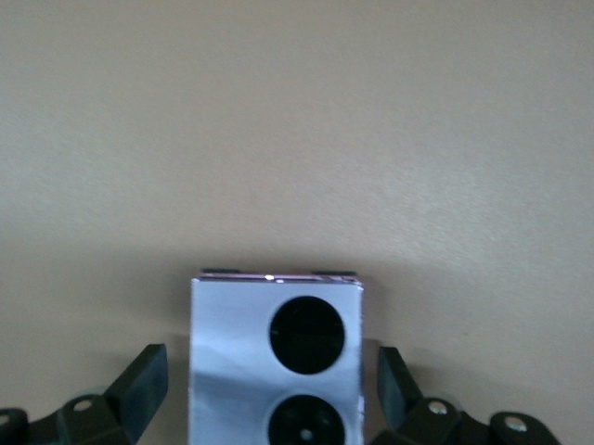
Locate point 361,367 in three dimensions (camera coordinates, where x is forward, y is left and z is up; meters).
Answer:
(0.143, -0.025, -0.058)

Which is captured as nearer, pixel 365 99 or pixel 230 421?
pixel 230 421

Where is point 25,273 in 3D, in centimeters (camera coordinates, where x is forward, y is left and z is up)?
(18.6, 14.3, -2.6)

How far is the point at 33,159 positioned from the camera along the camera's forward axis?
0.625 feet

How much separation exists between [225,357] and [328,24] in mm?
161

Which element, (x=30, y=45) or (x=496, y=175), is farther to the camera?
(x=30, y=45)

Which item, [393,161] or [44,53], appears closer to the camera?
[393,161]

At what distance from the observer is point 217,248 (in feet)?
0.567

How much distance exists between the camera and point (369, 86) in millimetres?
169

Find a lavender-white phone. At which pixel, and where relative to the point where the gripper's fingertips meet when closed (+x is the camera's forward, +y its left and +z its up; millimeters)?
[274, 357], offset (-19, -1, 6)

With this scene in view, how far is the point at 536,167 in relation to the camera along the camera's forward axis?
156 millimetres

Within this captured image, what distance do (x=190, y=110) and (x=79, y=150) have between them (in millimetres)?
64

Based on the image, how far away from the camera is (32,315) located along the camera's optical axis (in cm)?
18.4

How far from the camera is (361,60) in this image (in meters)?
0.170

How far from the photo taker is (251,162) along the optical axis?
0.570 ft

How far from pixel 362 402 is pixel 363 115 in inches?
4.93

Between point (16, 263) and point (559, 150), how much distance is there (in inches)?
10.62

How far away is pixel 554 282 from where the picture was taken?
0.152 m
